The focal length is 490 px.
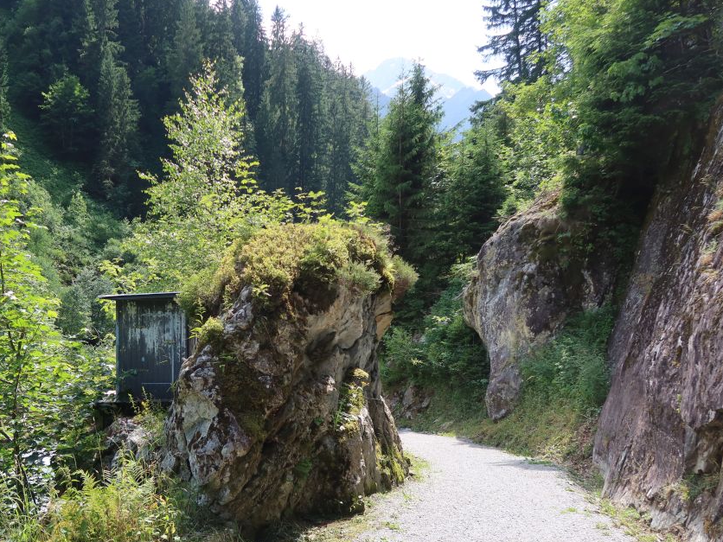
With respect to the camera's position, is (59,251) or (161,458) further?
(59,251)

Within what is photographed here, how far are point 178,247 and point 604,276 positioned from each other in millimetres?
9638

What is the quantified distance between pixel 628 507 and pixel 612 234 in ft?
22.2

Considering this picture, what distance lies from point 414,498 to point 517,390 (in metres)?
6.65

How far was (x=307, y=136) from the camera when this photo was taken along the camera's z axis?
187 ft

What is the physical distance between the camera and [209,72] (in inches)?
561

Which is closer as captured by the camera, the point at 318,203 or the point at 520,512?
the point at 520,512

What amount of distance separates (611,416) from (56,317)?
801 centimetres

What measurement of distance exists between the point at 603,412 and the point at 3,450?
28.2ft

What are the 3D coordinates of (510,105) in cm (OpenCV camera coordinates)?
(672, -747, 2258)

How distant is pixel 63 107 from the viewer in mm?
52531

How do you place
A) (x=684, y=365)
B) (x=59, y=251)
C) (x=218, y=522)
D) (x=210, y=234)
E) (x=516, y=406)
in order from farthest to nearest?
(x=59, y=251) > (x=516, y=406) > (x=210, y=234) > (x=684, y=365) > (x=218, y=522)

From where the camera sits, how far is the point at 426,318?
18713 mm

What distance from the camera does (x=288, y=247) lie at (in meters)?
6.19

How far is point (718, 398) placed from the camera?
180 inches

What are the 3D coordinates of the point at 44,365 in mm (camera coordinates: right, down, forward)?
(-3568, 1063, 5403)

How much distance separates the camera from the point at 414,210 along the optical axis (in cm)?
2131

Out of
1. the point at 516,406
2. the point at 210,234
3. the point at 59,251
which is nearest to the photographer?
the point at 210,234

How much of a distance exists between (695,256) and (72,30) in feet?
235

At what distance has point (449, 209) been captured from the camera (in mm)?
20681

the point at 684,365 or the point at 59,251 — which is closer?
the point at 684,365

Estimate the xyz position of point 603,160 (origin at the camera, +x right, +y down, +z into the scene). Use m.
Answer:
(5.01, -2.29, 10.37)

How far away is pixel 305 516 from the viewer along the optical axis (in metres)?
5.58
